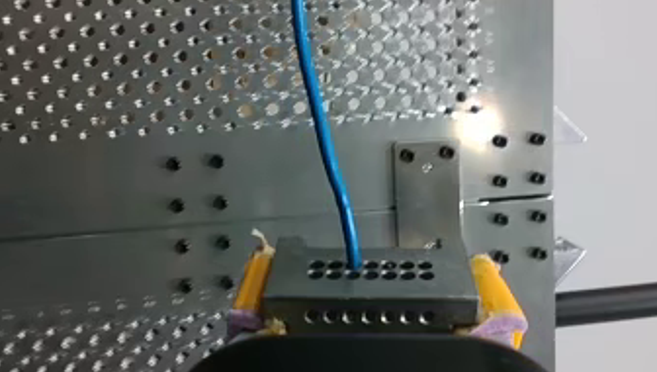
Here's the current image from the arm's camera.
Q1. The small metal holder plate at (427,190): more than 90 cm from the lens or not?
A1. no

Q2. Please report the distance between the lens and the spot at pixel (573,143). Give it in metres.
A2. I'd say 0.453 m.

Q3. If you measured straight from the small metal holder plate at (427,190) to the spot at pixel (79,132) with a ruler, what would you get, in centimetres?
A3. Approximately 25.1 cm.

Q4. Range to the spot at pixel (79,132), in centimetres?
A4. 42.4 cm or so.

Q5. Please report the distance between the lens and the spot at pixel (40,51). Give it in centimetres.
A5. It's 41.6 cm away.

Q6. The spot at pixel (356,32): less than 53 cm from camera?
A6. yes

